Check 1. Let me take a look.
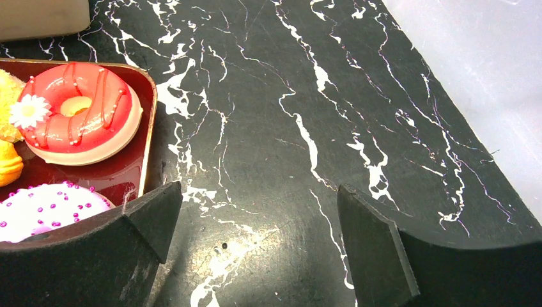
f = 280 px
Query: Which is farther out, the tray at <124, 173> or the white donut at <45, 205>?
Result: the tray
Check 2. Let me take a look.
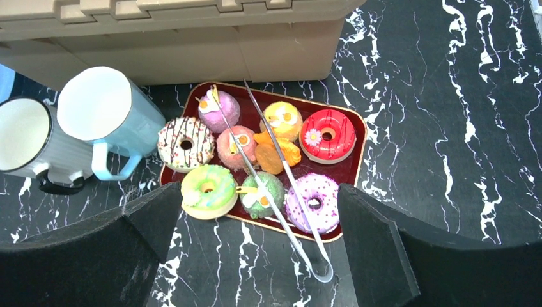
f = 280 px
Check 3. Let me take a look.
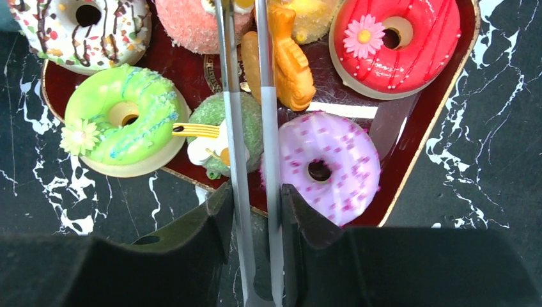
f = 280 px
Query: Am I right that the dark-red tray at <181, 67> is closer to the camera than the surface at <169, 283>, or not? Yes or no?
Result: no
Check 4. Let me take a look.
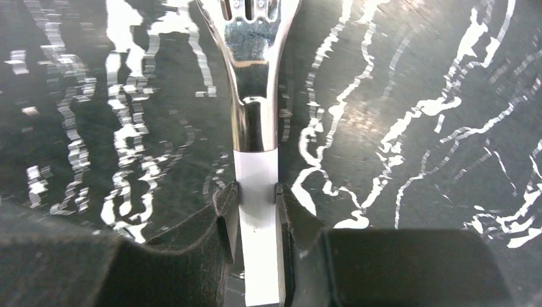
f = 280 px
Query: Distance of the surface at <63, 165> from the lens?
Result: 22.1 cm
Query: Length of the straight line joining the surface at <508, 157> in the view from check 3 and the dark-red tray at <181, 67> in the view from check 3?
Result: 22.1 cm
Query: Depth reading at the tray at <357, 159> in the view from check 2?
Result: 33.8 cm
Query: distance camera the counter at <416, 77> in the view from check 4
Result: 15.9 cm
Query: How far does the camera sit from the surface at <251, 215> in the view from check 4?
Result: 15.3 cm
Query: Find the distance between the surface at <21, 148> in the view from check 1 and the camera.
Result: 17.8 cm
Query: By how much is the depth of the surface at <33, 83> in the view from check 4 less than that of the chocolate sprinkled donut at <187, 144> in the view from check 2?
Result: 17.6 cm
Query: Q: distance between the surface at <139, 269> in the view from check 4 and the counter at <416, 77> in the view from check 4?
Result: 16.9 cm
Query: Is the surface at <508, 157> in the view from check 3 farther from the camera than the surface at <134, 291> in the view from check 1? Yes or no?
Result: yes
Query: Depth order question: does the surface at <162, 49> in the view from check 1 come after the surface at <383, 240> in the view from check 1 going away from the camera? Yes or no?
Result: yes
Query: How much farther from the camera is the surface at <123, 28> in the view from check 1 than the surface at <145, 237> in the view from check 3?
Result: 16.3 cm
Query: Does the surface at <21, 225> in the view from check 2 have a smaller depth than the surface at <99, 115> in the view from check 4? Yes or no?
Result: no
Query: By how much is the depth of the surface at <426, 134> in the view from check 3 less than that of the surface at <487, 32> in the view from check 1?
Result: 8.2 cm
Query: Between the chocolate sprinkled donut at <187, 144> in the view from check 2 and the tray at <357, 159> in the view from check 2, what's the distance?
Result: 22.0 cm
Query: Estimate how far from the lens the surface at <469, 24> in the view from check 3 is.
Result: 15.2 cm
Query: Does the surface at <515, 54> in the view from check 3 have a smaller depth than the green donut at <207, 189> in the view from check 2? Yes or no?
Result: yes
